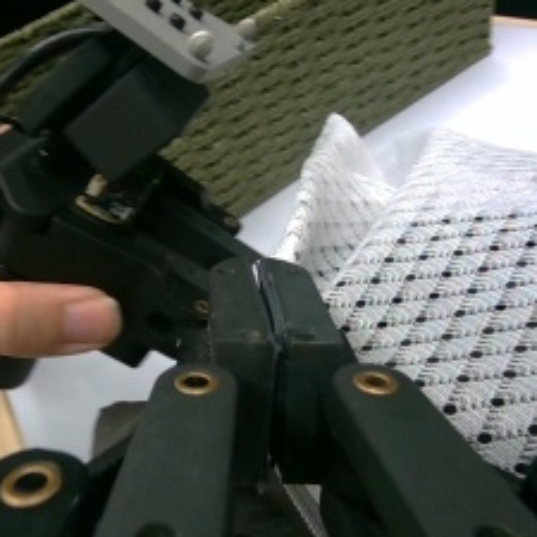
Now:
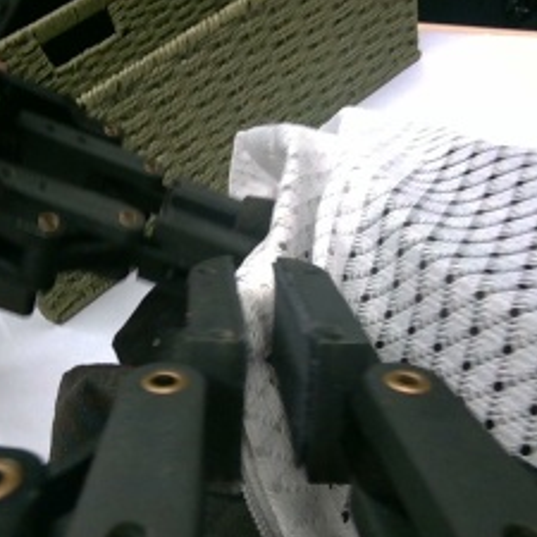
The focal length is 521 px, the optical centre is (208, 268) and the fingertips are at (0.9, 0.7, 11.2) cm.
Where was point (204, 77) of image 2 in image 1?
[269, 62]
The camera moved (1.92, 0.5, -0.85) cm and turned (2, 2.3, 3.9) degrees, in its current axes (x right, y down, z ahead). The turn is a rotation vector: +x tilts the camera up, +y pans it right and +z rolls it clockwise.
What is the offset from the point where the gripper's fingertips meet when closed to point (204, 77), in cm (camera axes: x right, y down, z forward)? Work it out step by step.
Same point in image 1: (269, 62)
Lens distortion: small
Without the rotation = (269, 62) rotated by (-2, -2.3, -3.9) degrees = (234, 80)
Shift in x = 234 - 204 = 30 px
Pixels from centre = 234 - 208 = 26 px
Depth = (focal length × move right - pixels from centre × move ahead) / shift = (521 × 1.92 - 26 × (-0.85)) / 30 = (1000.32 - (-22.1)) / 30 = 1022.42 / 30 = 34.1 cm
Right of the camera = (x - centre x) × depth / focal length = (204 - 208) × 34.1 / 521 = -0.3 cm
Down from the camera = (y - centre y) × depth / focal length = (77 - 268) × 34.1 / 521 = -12.5 cm
From the fingertips = (right, down, depth) - fingertips = (-0.3, -12.5, 34.1) - (0.9, 0.7, 11.2) = (-1.2, -13.2, 22.9) cm
Between the fingers? no
